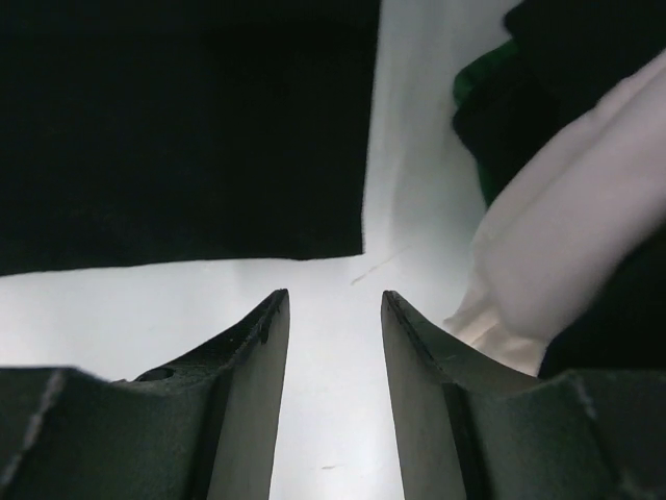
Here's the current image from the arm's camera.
<question>Find the distance between point (236, 83) and the camera.
A) 73 mm
B) 138 mm</question>
<answer>B) 138 mm</answer>
<question>In this image, which is closer: point (563, 229) or point (335, 456)?
A) point (335, 456)
B) point (563, 229)</question>
<answer>B) point (563, 229)</answer>
<question>How far would I have to move to get from point (265, 408) to point (236, 83) in a straight line?
A) 104 mm
B) 69 mm</question>
<answer>A) 104 mm</answer>
<question>If you stretched a string from point (602, 61) straight to point (335, 456), how long would it be?
A) 235 mm
B) 84 mm
C) 140 mm
D) 50 mm</question>
<answer>A) 235 mm</answer>
<question>Measure point (563, 229) to point (649, 478), straight line.
A) 66 mm
B) 41 mm</question>
<answer>A) 66 mm</answer>
<question>Distance from camera to point (602, 61): does it exceed 60 mm?
A) Yes
B) No</question>
<answer>A) Yes</answer>
